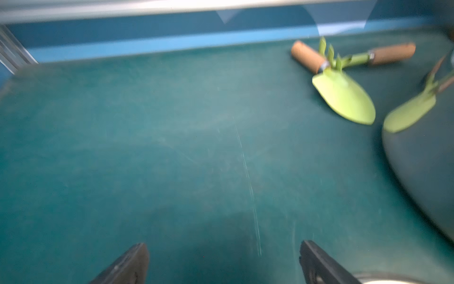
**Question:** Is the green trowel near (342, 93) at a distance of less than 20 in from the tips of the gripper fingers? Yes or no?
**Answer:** yes

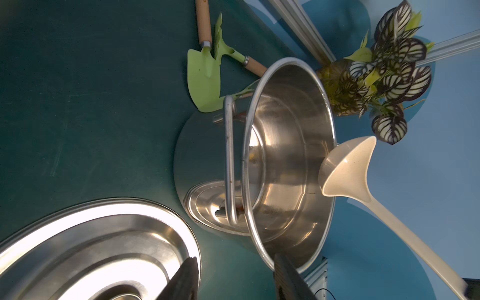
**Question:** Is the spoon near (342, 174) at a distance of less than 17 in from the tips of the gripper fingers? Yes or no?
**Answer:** yes

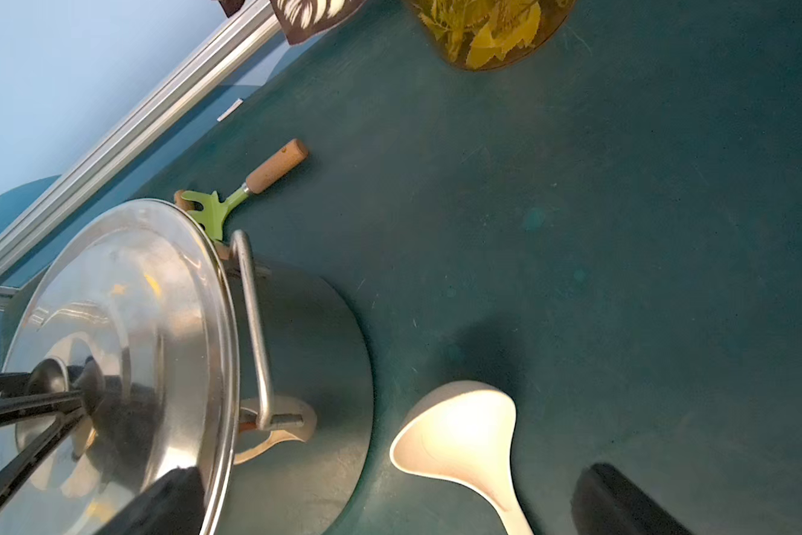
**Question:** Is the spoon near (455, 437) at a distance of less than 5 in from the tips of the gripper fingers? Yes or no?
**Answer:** no

